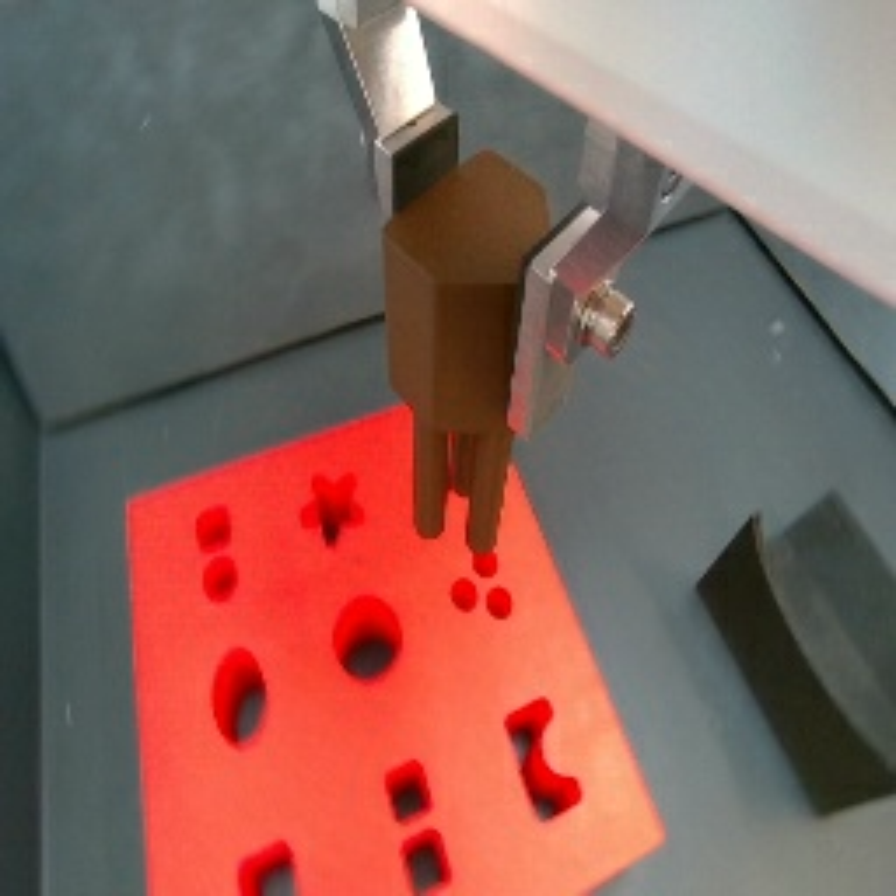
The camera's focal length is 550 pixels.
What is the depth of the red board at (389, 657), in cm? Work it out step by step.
Actual span ~ 23.5 cm
Edge pixels: (139, 670), (587, 647)
Span in the image = sqrt((587 - 139)**2 + (670 - 647)**2) = 449 px
Depth = focal length * actual span / span in the image = 550 * 23.5 / 449 = 28.8 cm
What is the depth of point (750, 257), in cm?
52.3
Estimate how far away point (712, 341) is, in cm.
47.1
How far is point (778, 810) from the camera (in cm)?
31.3
